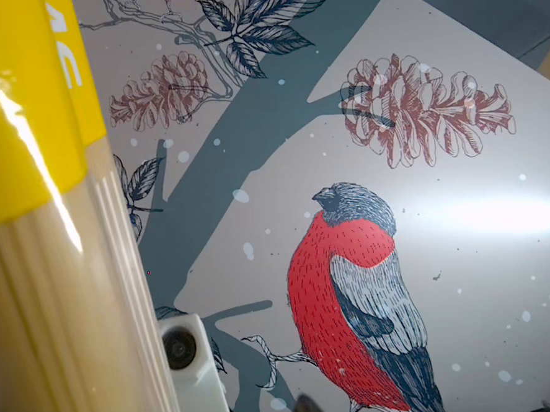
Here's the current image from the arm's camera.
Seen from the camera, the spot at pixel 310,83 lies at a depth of sixty-seven centimetres.
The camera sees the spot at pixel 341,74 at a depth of sixty-eight centimetres.
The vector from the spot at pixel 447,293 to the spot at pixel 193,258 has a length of thirty-five centimetres.
